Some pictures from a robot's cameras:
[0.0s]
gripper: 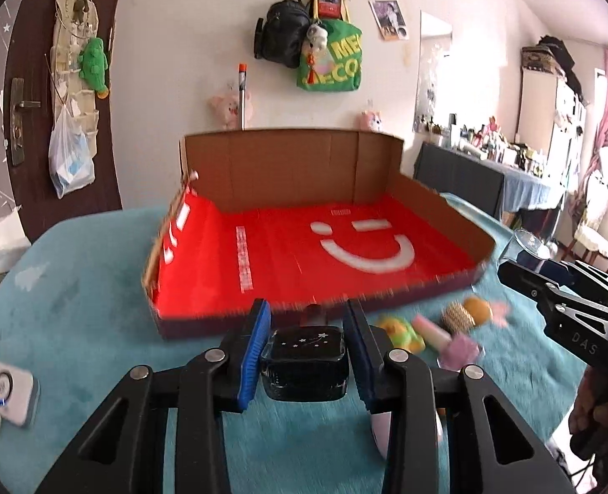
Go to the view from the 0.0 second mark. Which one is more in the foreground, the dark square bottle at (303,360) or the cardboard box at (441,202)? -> the dark square bottle
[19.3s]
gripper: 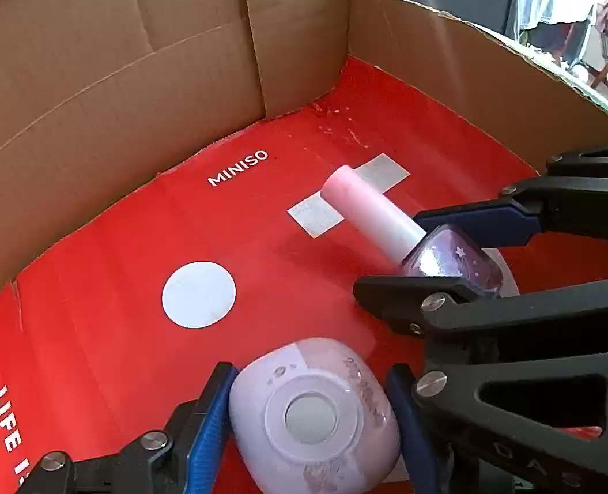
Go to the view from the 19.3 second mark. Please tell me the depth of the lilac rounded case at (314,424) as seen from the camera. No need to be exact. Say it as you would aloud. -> nine centimetres
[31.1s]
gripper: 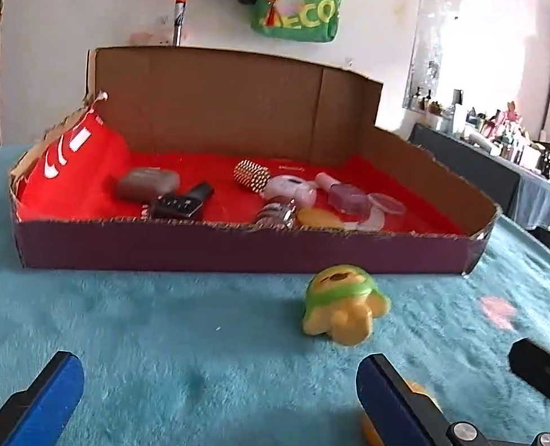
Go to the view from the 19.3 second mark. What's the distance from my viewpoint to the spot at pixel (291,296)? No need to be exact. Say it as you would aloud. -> fourteen centimetres
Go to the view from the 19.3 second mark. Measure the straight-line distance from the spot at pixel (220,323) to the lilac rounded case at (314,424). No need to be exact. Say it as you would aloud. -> six centimetres
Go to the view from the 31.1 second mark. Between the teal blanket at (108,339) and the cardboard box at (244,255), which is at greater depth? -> the cardboard box
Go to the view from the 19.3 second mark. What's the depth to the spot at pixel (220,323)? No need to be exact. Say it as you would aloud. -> thirteen centimetres
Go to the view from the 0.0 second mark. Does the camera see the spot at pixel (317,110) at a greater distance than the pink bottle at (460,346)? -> yes
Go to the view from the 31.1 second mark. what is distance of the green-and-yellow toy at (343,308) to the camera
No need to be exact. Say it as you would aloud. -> seventeen centimetres
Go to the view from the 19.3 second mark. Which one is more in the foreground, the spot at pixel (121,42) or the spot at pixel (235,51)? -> the spot at pixel (121,42)
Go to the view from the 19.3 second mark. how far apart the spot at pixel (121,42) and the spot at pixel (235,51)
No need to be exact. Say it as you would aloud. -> six centimetres
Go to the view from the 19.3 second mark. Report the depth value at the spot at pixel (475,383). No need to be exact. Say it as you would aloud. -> six centimetres
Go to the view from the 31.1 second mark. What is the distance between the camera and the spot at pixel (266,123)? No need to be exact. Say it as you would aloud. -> forty-three centimetres
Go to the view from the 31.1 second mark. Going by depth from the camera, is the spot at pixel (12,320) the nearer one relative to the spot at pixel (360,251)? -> yes
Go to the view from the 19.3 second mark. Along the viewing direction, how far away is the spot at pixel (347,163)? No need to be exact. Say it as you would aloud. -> eighteen centimetres
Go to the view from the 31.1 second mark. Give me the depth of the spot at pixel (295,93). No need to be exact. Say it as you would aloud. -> forty-two centimetres
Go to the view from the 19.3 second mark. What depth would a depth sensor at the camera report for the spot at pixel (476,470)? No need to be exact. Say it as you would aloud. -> six centimetres
